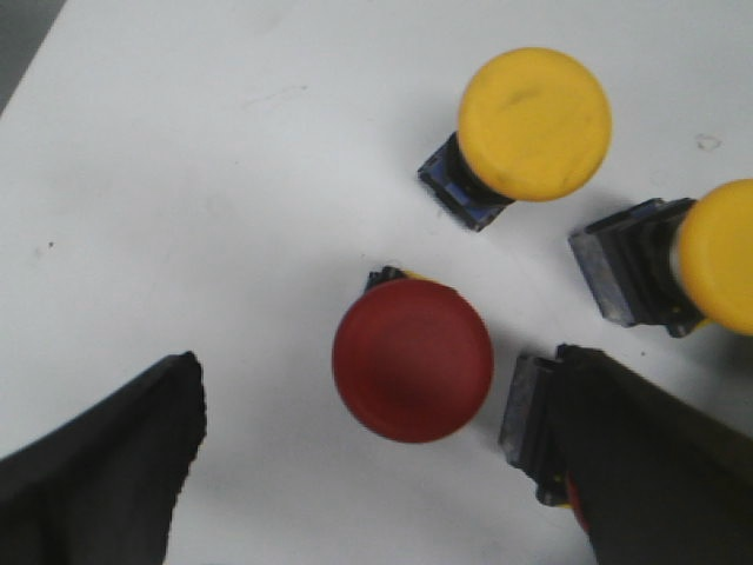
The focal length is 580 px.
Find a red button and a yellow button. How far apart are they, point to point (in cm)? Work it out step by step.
Red button: at (412, 352), depth ≈ 13.7 cm
Yellow button: at (534, 123), depth ≈ 14.3 cm
Difference across the image ≈ 6.3 cm
Depth difference = 14.3 - 13.7 = 0.6 cm
Total distance = √(difference across the image² + depth difference²) = √(6.3² + 0.6²) = 6.3 cm
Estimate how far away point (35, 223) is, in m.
0.208
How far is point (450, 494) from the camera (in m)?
0.209
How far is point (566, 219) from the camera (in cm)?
21.6
